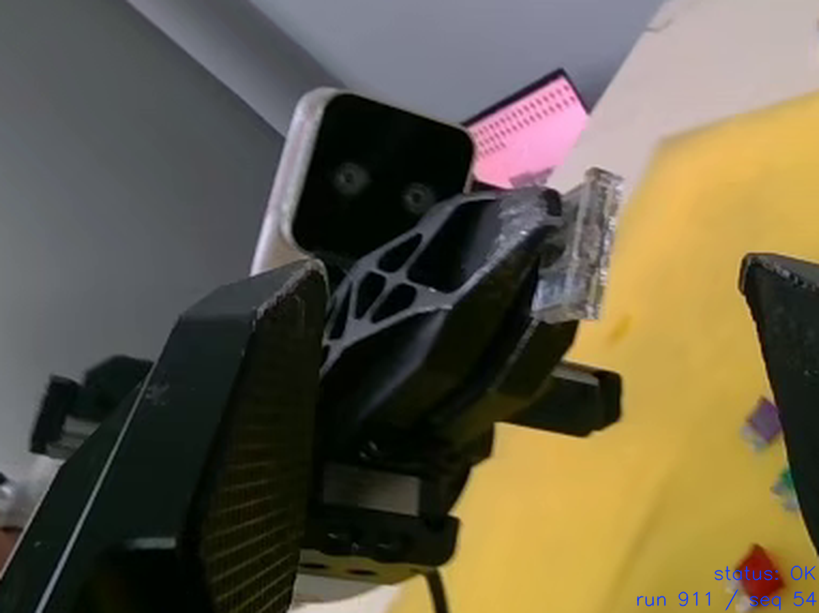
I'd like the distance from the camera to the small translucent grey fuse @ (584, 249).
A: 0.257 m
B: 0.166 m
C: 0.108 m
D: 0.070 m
C: 0.108 m
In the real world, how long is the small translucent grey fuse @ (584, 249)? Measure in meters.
0.020 m.
